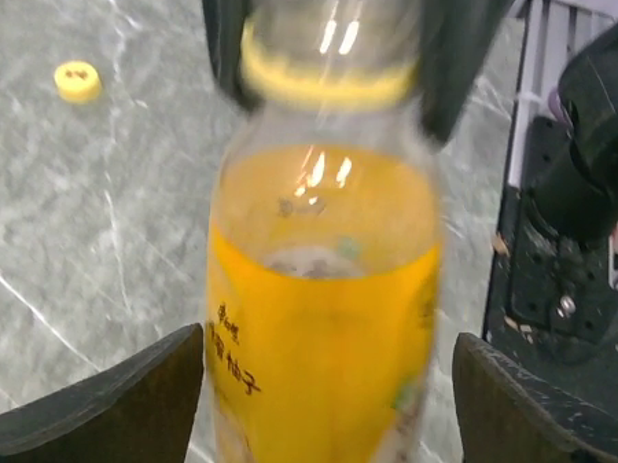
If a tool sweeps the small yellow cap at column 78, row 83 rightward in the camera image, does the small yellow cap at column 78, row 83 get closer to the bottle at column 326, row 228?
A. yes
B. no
A
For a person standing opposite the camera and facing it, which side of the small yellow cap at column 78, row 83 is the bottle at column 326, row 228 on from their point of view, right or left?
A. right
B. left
B
